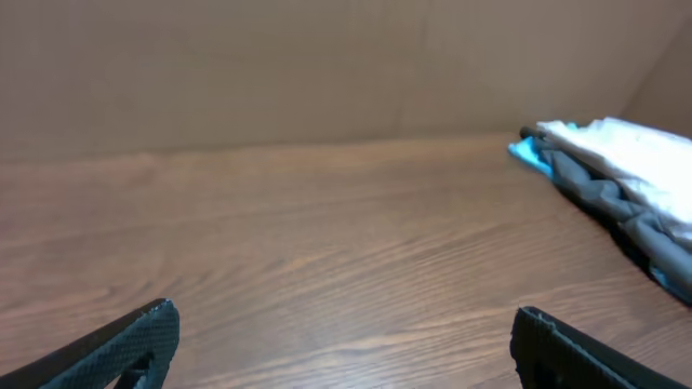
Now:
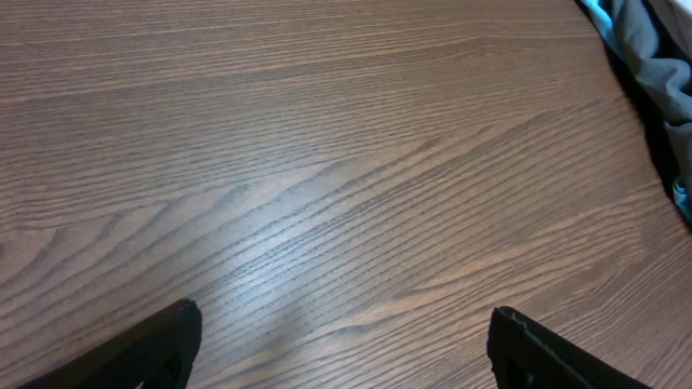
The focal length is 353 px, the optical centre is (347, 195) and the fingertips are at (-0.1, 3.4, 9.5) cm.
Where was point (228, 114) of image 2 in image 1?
[276, 226]
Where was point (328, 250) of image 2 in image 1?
[334, 299]
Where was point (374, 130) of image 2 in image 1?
[369, 234]
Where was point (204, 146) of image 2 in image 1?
[262, 240]
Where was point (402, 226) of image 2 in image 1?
[390, 288]
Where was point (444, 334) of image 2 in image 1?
[430, 365]
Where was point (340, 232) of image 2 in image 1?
[343, 289]
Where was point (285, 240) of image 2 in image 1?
[306, 291]
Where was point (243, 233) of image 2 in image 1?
[279, 286]
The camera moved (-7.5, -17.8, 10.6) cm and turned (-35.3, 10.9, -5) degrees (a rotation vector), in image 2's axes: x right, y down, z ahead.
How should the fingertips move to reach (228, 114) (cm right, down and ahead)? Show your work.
In image 1: (276, 226)
Lens distortion: small
Corrected for the turn = (276, 226) rotated by (35.3, -10.9, 5) degrees = (190, -30)
Parallax in y = -30 - 114 = -144 px
Pixels from centre = -30 - 195 = -225 px
Depth = (focal length · move down - pixels from centre · move ahead) / parallax = (353 · (-17.8) - (-225) · 10.6) / (-144) = (-6283.4 - (-2385)) / (-144) = -3898.4 / (-144) = 27.1 cm
Right of the camera = (x - centre x) · depth / focal length = (228 - 347) · 27.1 / 353 = -9.1 cm
Down from the camera = (y - centre y) · depth / focal length = (114 - 195) · 27.1 / 353 = -6.2 cm
From the fingertips = (right, down, depth) - fingertips = (-9.1, -6.2, 27.1) - (-0.1, 3.4, 9.5) = (-9.0, -9.6, 17.6) cm
Between the fingers? no
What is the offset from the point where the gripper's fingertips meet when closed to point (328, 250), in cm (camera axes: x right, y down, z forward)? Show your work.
In image 1: (334, 299)
Lens distortion: small
Corrected for the turn = (334, 299) rotated by (35.3, -10.9, 5) degrees = (263, 69)
Parallax in y = 69 - 250 = -181 px
Pixels from centre = 69 - 195 = -126 px
Depth = (focal length · move down - pixels from centre · move ahead) / parallax = (353 · (-17.8) - (-126) · 10.6) / (-181) = (-6283.4 - (-1335.6)) / (-181) = -4947.8 / (-181) = 27.3 cm
Right of the camera = (x - centre x) · depth / focal length = (328 - 347) · 27.3 / 353 = -1.5 cm
Down from the camera = (y - centre y) · depth / focal length = (250 - 195) · 27.3 / 353 = 4.3 cm
From the fingertips = (right, down, depth) - fingertips = (-1.5, 4.3, 27.3) - (-0.1, 3.4, 9.5) = (-1.4, 0.9, 17.8) cm
Between the fingers? no
